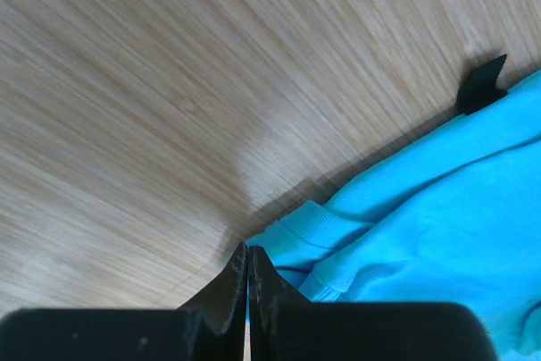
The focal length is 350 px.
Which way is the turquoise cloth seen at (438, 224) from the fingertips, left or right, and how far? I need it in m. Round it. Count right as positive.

+0.09

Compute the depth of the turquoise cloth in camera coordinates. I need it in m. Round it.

0.17

